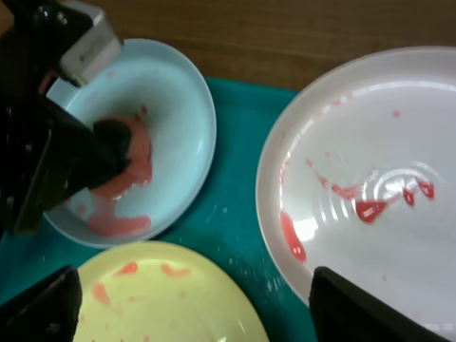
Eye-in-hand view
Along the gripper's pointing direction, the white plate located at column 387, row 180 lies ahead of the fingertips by 111 mm.
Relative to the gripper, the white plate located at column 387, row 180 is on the right.
